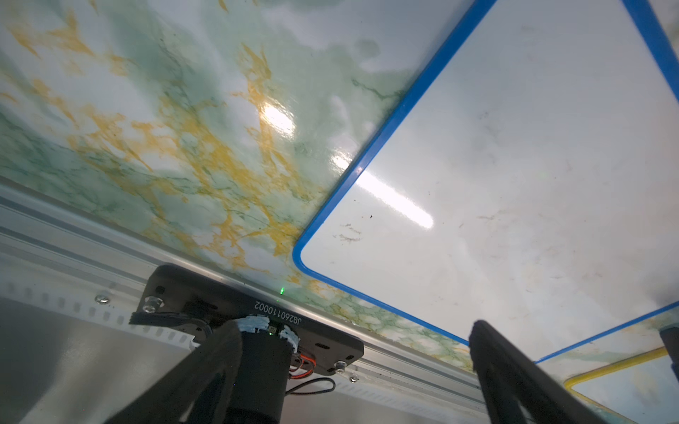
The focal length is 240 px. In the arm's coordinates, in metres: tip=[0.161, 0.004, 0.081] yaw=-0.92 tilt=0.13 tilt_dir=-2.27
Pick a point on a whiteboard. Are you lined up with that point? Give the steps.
Whiteboard: pixel (500, 212)
Going straight down, the gripper lands at: (343, 215)
Error right in the image ≈ 0.103 m
Error up in the image ≈ 0.000 m
Image right, in the arm's axes = (cos(yaw), sin(yaw)) = (cos(-0.92), sin(-0.92)) = (0.606, -0.796)
Image up, in the arm's axes = (-sin(yaw), cos(yaw)) = (0.796, 0.606)
Move = error right * image right + error up * image up = 0.103 * (0.606, -0.796) + 0.000 * (0.796, 0.606) = (0.062, -0.082) m
Goal = tip + move = (0.161, 0.004) + (0.062, -0.082) = (0.223, -0.078) m
Distance to move = sqrt(0.062^2 + (-0.082)^2) = 0.103 m
Lined up (within 0.02 m)? 0.103 >= 0.02, so no
